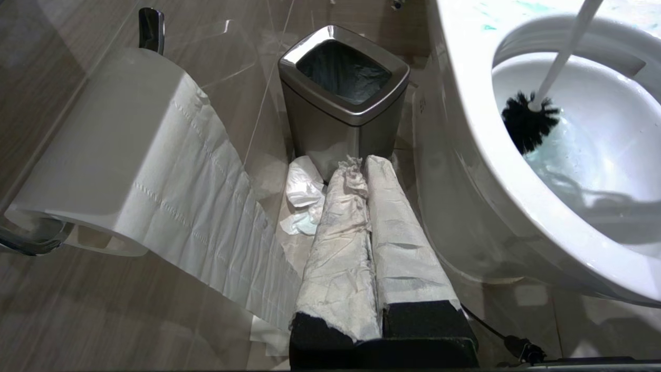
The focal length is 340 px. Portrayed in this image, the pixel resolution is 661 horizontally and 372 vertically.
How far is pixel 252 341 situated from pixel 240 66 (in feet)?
1.72

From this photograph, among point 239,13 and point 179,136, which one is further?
point 239,13

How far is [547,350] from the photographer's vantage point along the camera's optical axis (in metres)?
0.67

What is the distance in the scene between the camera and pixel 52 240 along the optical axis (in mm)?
171

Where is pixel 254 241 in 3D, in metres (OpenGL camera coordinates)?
(-0.074, -0.055, -0.335)

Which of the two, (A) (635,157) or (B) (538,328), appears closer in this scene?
(A) (635,157)

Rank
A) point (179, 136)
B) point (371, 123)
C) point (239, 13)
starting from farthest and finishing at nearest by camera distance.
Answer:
1. point (371, 123)
2. point (239, 13)
3. point (179, 136)

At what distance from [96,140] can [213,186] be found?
86 mm

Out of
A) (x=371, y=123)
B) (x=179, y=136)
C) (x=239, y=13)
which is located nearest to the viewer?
(x=179, y=136)

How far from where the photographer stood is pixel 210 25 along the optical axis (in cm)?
41.5

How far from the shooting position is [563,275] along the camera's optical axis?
1.221 feet

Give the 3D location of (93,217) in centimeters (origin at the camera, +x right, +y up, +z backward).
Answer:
(-11.2, -1.5, -16.0)

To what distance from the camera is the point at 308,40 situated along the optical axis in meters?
0.70

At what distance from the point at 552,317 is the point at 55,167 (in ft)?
2.75

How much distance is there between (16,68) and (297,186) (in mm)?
680

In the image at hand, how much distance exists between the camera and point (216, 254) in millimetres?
258

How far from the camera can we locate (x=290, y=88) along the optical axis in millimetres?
688

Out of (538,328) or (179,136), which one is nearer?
(179,136)

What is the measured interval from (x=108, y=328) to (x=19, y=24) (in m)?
0.24

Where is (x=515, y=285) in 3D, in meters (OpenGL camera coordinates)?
(0.397, -0.214, -0.724)

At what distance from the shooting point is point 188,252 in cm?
22.0

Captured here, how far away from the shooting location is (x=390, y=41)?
1066 millimetres

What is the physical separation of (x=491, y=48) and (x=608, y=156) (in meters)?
0.27
